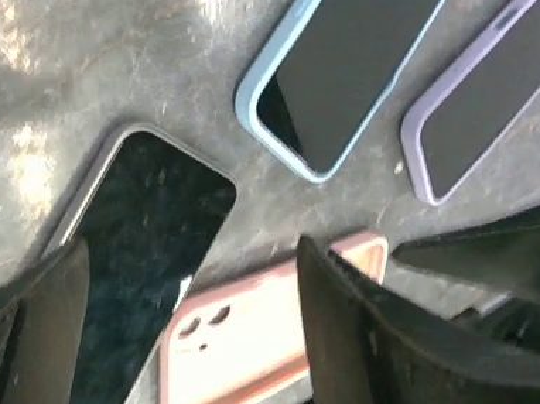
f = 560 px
Query: How far to the side of the end effector does the pink phone case at (235, 341) lie? Tell me briefly.
Result: Best guess: 2.1 cm to the right.
Query: In which direction and by how much should the end effector translate sideways to align with the lilac phone case at (445, 85)? Answer in a sentence.
Result: It comes to 14.0 cm to the right.
Query: Along the approach direction, how far is the lilac phone case at (445, 85) past the fingertips? Tell me briefly.
Result: Approx. 15.5 cm.
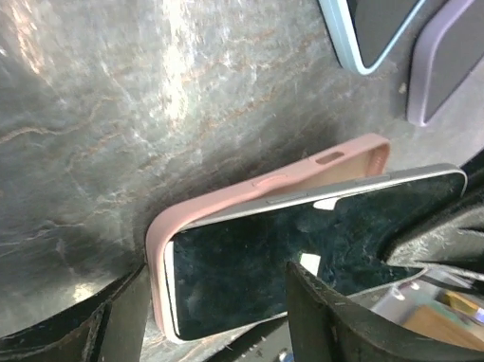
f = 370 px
Query: How far to the side of the end effector does the lilac case at (465, 29) lie? Tell me briefly.
Result: Best guess: 15.4 cm to the right.
Query: In which direction and by how much should the end effector translate sideways to align with the pink phone case at (311, 171)? Answer in a sentence.
Result: It comes to 4.3 cm to the right.
Query: Along the approach direction, how far is the lilac case at (465, 29) past the fingertips? Tell me briefly.
Result: Approx. 15.8 cm.
